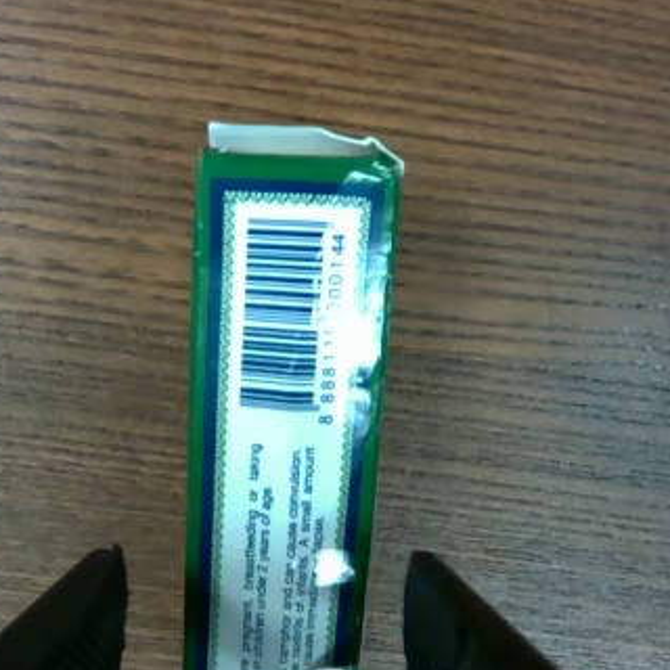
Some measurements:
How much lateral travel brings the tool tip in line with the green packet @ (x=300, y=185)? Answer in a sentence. To line the gripper up with the green packet @ (x=300, y=185), it needs to move 0.004 m right.
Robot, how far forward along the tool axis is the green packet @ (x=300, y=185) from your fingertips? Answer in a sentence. Ignoring sideways offset, the green packet @ (x=300, y=185) is ahead of the fingertips along the approach axis by 0.006 m.
